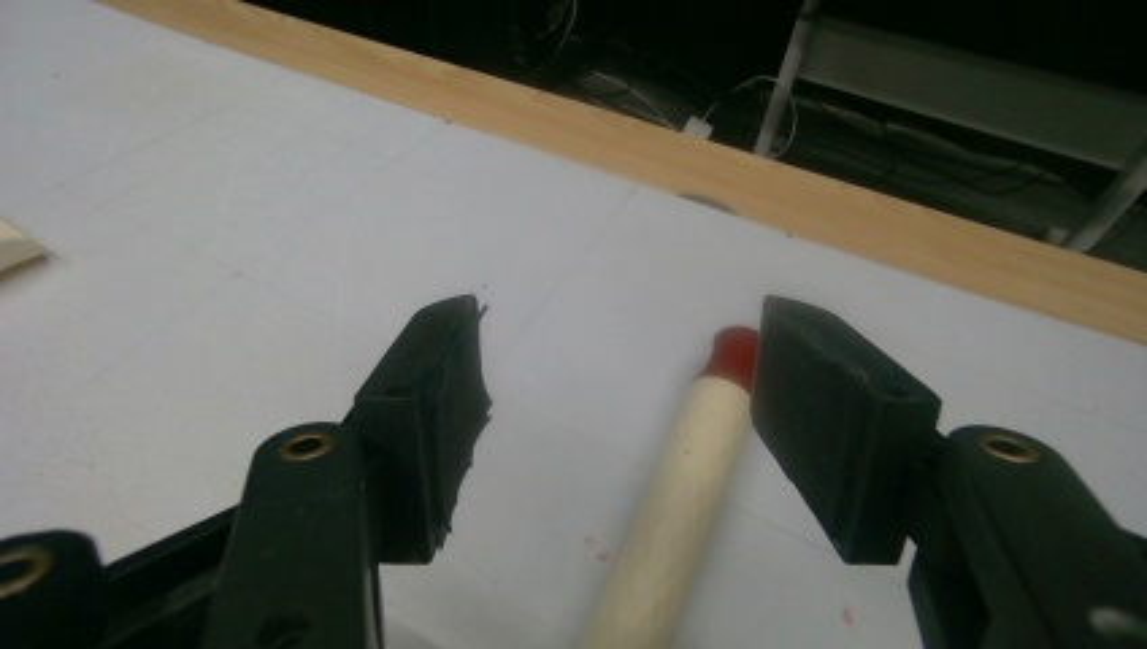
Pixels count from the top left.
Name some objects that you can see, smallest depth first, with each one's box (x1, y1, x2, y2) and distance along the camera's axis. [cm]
beige wooden object: [584, 376, 749, 649], 15.1 cm
beige wooden object: [103, 0, 1147, 343], 30.1 cm

